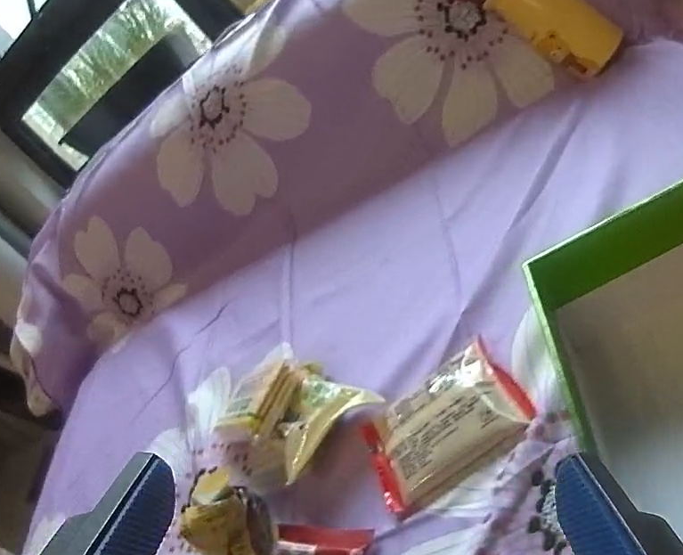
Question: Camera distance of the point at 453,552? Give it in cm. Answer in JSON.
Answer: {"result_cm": 24.2}

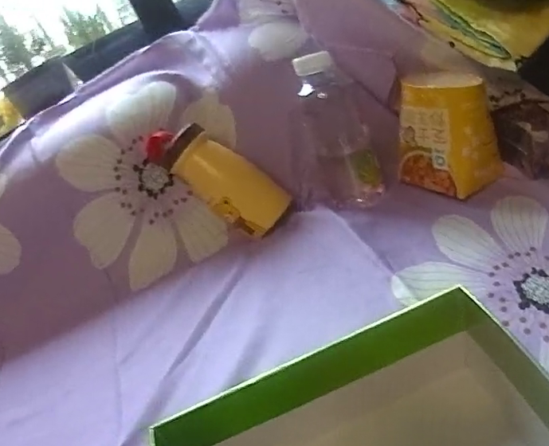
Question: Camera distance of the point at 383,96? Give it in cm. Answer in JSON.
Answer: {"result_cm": 52.5}

